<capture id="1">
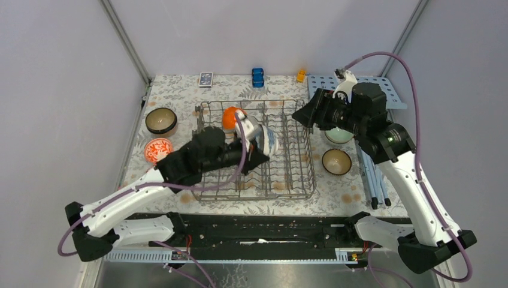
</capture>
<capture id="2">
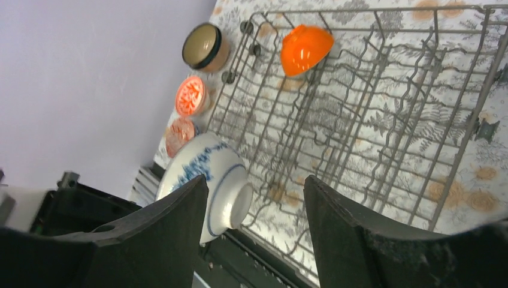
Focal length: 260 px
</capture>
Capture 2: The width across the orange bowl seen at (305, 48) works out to 104 mm.
